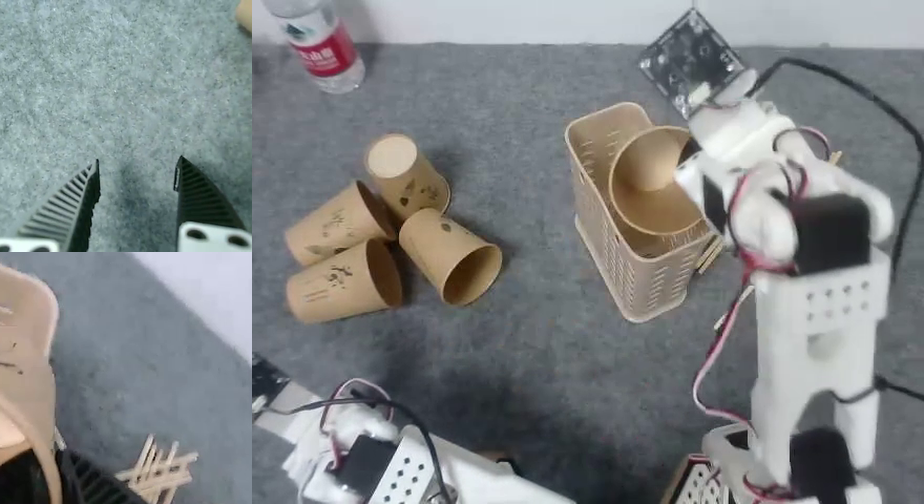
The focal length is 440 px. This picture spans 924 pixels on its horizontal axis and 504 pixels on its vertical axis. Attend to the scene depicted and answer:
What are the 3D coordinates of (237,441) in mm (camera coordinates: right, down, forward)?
(117, 68, 484)

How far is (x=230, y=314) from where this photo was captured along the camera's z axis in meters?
0.48

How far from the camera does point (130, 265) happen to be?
49.1 cm

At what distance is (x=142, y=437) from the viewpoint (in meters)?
0.42

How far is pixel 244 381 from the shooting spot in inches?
20.51

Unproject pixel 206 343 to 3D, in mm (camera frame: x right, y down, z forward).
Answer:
(90, -39, 511)

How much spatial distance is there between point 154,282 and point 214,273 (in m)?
0.07

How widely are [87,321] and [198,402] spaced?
5.77 inches

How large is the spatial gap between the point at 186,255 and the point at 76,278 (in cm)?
11.3

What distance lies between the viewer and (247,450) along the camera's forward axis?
0.49 metres

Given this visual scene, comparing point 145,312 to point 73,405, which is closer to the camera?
point 73,405

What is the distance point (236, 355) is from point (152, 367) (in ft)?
0.38

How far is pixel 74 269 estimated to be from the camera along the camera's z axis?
45.4cm

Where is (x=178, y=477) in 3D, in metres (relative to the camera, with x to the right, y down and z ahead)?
(0.050, 0.096, 0.428)

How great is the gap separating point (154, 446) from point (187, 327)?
15.1cm

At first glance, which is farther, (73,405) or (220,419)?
(220,419)

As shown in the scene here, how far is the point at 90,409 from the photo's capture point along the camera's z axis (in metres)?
0.40

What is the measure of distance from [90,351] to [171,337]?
4.16 inches

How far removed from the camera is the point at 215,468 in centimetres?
45.7

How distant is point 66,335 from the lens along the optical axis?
16.52 inches

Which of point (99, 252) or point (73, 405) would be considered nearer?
point (73, 405)
